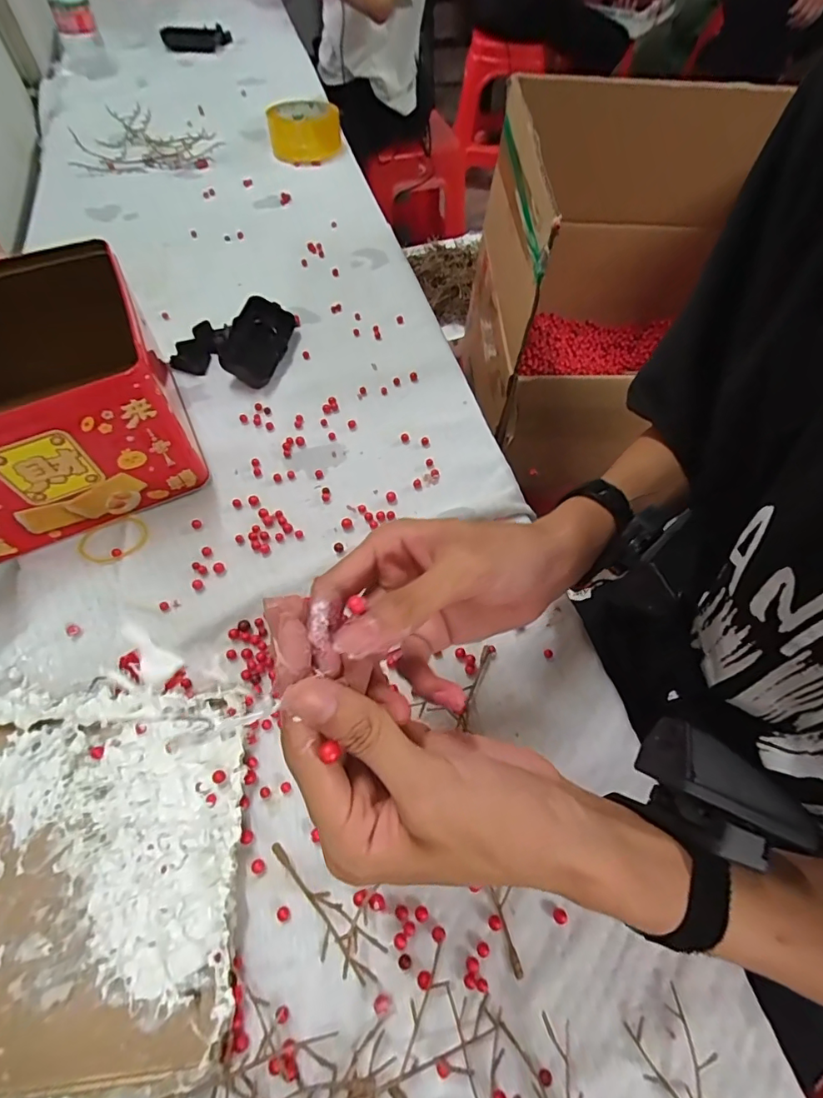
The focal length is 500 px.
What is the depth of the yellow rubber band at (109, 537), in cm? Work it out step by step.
Edges: (80, 555), (148, 529)
Real size ≈ 5.8 cm
Size in the image = √((148 − 80)² + (555 − 529)²) = 73 px
Depth = focal length × real size ÷ size in the image = 500 × 5.8 ÷ 73 = 39.7 cm
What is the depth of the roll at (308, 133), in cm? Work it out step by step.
Edges: (268, 132), (341, 132)
Real size ≈ 11.4 cm
Size in the image = 341 − 268 = 73 px
Depth = focal length × real size ÷ size in the image = 500 × 11.4 ÷ 73 = 78.1 cm
